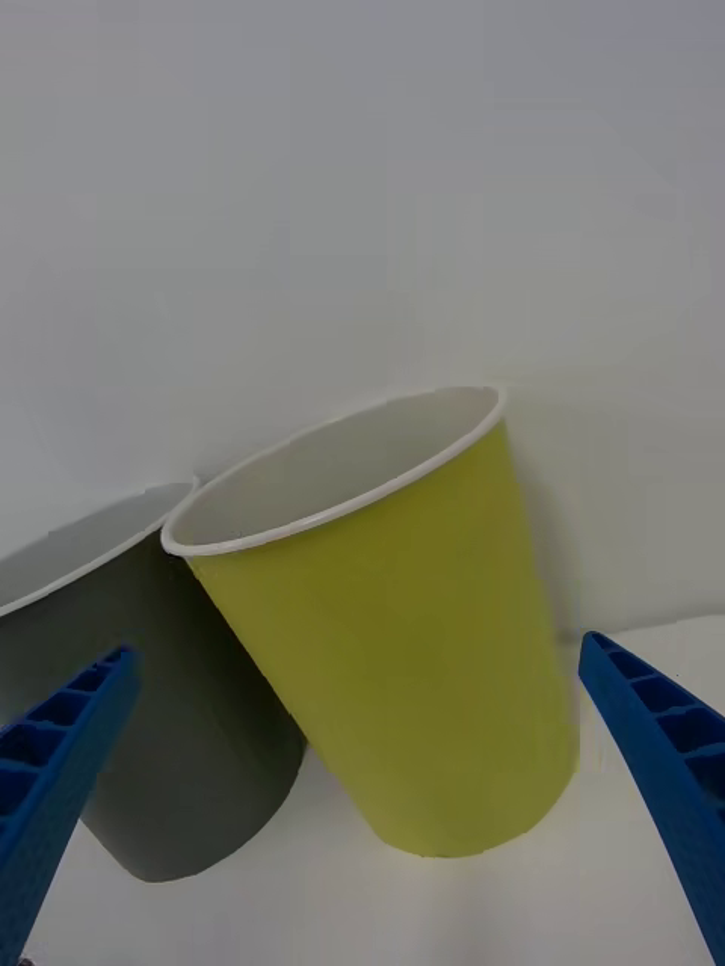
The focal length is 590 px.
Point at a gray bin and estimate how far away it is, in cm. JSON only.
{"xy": [182, 755], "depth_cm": 37.2}
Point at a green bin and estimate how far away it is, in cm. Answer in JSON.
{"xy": [408, 710], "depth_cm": 29.5}
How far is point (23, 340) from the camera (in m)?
0.477
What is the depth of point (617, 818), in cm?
31.7
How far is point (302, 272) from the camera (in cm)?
39.9
